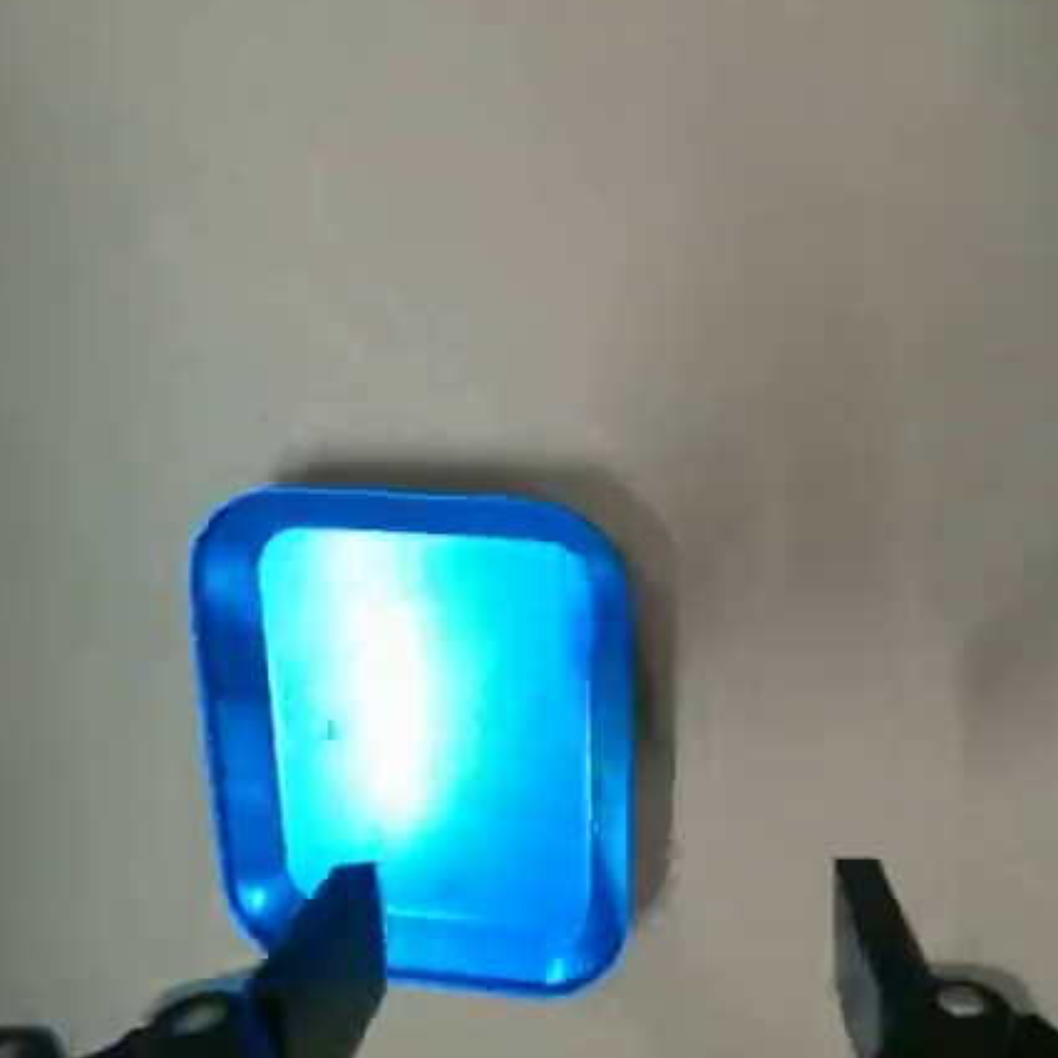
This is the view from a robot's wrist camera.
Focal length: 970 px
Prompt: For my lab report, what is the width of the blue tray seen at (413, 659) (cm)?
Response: 9 cm

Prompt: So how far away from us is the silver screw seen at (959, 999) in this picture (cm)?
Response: 10 cm

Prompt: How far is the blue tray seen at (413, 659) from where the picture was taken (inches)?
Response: 8 in

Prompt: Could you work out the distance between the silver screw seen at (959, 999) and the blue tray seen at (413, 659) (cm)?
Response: 14 cm

